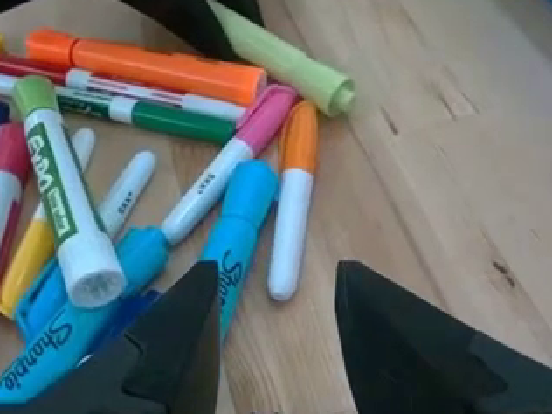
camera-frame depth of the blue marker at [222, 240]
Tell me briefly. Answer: Around 19.8 centimetres.
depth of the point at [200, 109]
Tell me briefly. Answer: Around 24.3 centimetres.
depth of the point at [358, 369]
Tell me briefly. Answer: Around 9.4 centimetres.
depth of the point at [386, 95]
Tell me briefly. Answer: Around 25.6 centimetres.
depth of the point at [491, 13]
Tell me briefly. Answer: Around 28.5 centimetres.
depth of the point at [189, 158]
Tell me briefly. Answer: Around 23.9 centimetres.
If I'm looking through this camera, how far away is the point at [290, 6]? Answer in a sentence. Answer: I'd say 29.5 centimetres.
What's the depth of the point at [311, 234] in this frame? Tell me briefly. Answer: 21.6 centimetres, roughly.
